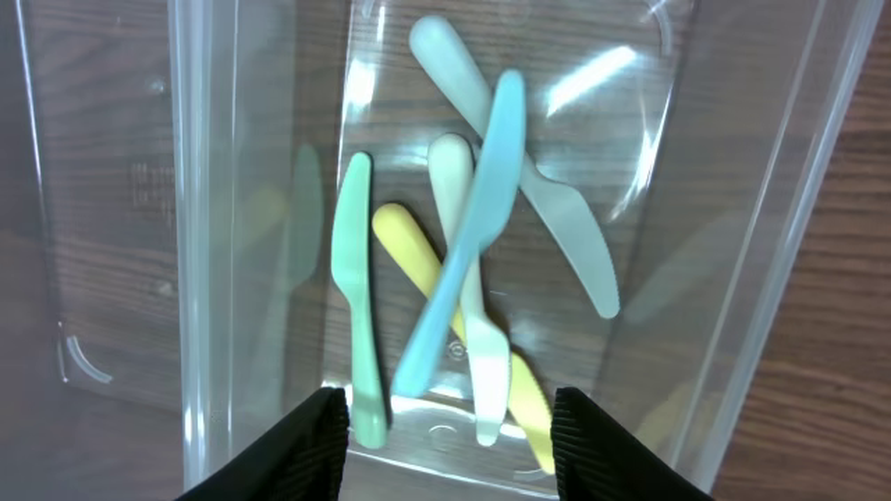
**Question:** How far forward of the tool tip is the light blue plastic knife at (496, 180), along the tool axis?
A: 14.4 centimetres B: 27.0 centimetres
**Answer:** A

**Question:** Which direction and how far sideways to align the fingertips with the light blue plastic knife at (496, 180)?
A: left by 2.6 centimetres B: right by 2.6 centimetres
**Answer:** B

**Question:** How far past the fingertips, in the pointing direction, is the yellow knife at (400, 235)?
A: 14.7 centimetres B: 24.0 centimetres
**Answer:** A

**Question:** Relative to the gripper, how far over to the left or right is the yellow knife at (400, 235)?
A: left by 2.2 centimetres B: right by 2.2 centimetres
**Answer:** A

**Question:** by how far is the light blue plastic knife at (496, 180) above or below the gripper axis in the wrist cam image
(in centimeters)
**Answer:** up by 1.0 centimetres

